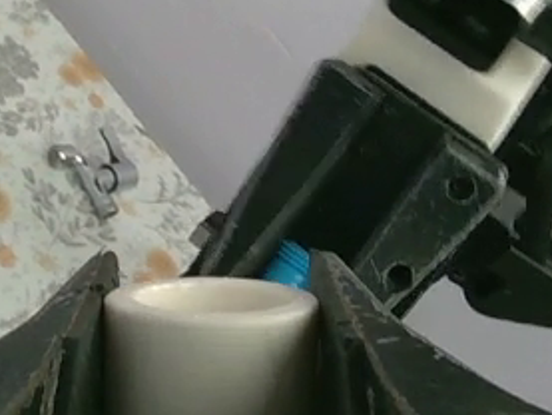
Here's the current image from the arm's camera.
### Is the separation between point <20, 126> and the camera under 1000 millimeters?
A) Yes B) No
A

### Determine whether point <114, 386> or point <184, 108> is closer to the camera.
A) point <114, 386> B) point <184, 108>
A

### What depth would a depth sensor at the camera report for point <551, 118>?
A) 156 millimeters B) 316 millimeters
B

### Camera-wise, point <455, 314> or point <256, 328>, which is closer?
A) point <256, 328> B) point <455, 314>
A

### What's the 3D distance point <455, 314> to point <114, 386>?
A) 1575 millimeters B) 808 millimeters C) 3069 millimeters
B

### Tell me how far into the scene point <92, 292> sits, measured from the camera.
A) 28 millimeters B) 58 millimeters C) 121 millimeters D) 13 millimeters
C

